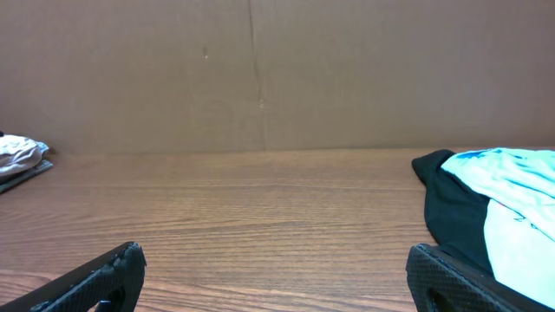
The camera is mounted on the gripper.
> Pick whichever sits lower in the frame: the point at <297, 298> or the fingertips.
the point at <297, 298>
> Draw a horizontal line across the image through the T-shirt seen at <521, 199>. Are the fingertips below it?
yes
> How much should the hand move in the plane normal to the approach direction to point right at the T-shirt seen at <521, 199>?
right: 33.0 cm, down: 13.9 cm
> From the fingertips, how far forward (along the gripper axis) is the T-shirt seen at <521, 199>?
24.6 cm
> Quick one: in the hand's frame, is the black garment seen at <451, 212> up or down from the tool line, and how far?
down: 15.7 cm
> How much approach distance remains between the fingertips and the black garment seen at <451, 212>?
24.0 cm
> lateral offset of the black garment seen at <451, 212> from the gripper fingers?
right: 23.7 cm
